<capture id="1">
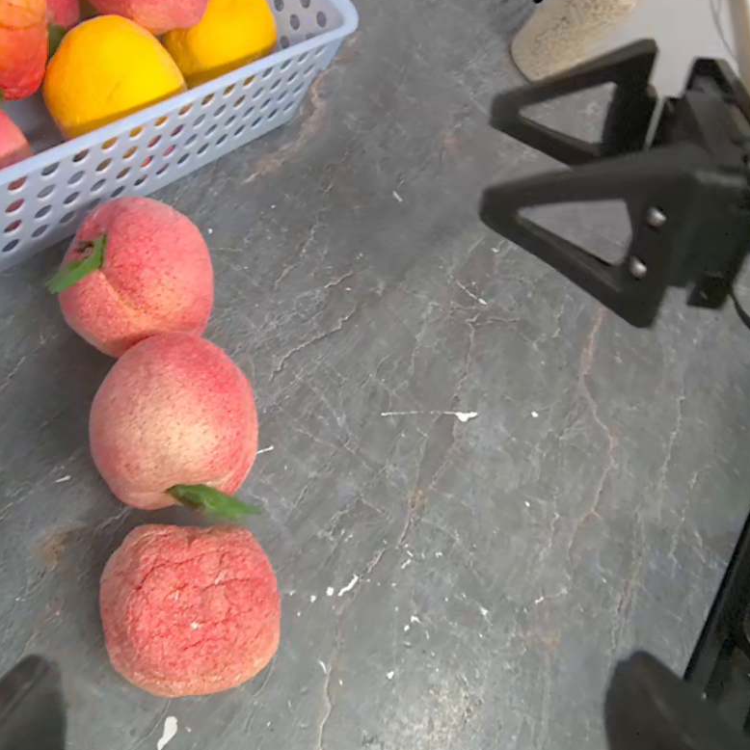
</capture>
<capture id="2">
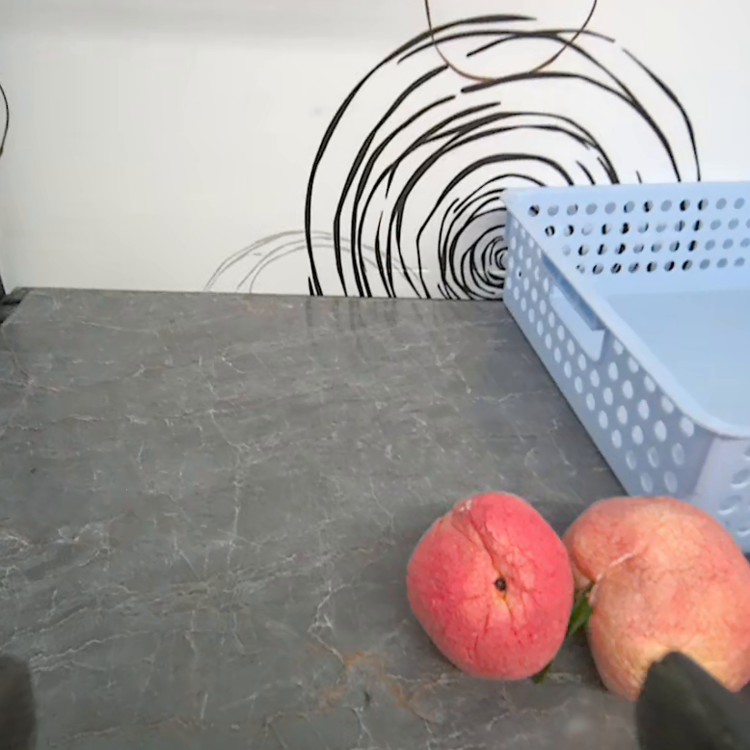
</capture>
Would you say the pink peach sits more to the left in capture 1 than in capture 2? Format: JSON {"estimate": "yes"}
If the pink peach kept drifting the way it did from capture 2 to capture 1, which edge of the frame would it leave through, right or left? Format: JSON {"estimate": "left"}
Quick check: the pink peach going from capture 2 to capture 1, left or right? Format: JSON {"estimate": "left"}
